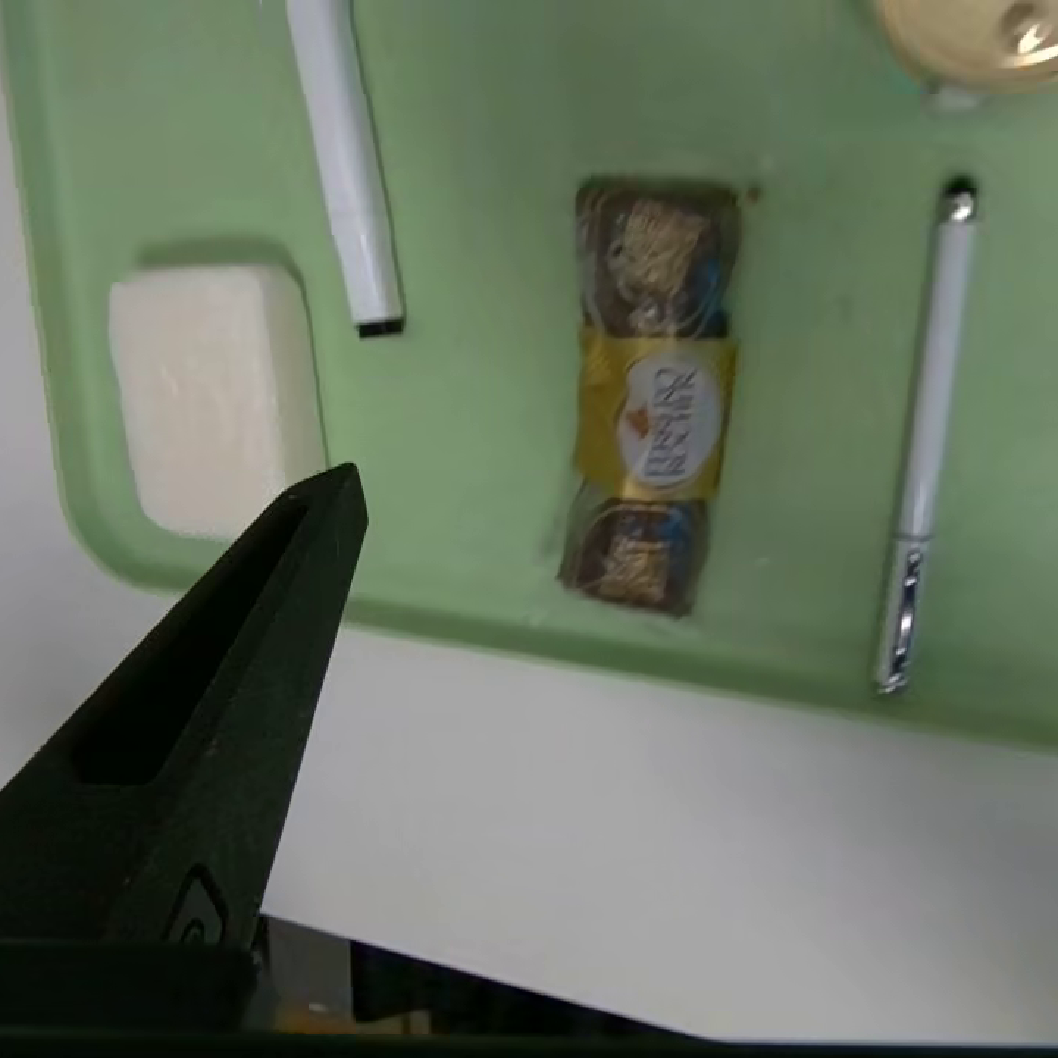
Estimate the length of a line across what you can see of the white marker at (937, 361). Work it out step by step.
Physical span ≈ 14.1 cm
Opposite edges: (890, 692), (963, 180)
Span in pixels = √((963 − 890)² + (692 − 180)²) = 517 px
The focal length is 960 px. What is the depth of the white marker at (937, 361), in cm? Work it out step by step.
Distance from the camera = focal length × physical span / span in pixels = 960 × 14.1 / 517 = 26.2 cm
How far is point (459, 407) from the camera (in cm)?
30.0
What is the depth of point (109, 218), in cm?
32.3
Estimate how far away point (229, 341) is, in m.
0.289
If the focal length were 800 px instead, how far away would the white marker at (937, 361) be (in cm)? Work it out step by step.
Distance from the camera = focal length × physical span / span in pixels = 800 × 14.1 / 517 = 21.8 cm
